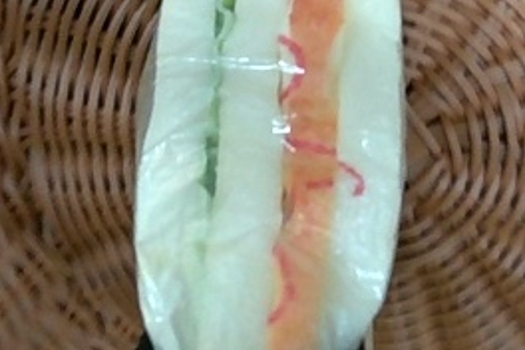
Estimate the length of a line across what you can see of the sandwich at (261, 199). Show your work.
Physical size ~ 4.7 cm
Edge pixels: (136, 199), (400, 199)
Size in pixels = 400 - 136 = 264 px
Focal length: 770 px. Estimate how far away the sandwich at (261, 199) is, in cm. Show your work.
Distance = focal length * physical size / size in pixels = 770 * 4.7 / 264 = 13.7 cm
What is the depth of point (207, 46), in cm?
14.8
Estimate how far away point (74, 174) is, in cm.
23.8
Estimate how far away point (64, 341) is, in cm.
24.1
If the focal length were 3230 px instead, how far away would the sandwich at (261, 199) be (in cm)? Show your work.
Distance = focal length * physical size / size in pixels = 3230 * 4.7 / 264 = 57.5 cm
